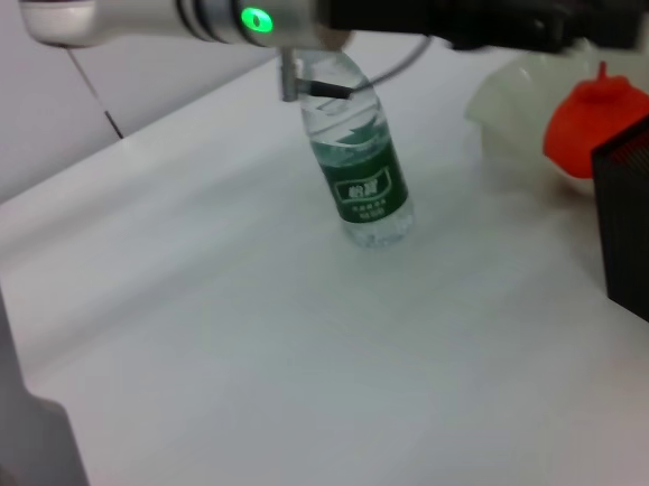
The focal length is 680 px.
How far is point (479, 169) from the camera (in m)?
0.586
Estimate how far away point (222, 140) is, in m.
0.789
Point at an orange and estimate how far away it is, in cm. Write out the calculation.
Location: (600, 112)
Endpoints: (554, 163), (629, 82)
Size in the image = √((629 − 554)² + (163 − 82)²) = 110 px
Physical size ≈ 7.6 cm
Depth = focal length × physical size ÷ size in the image = 680 × 7.6 ÷ 110 = 47.0 cm
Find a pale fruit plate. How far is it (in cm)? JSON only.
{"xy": [522, 94], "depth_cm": 58.7}
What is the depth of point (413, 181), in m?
0.603
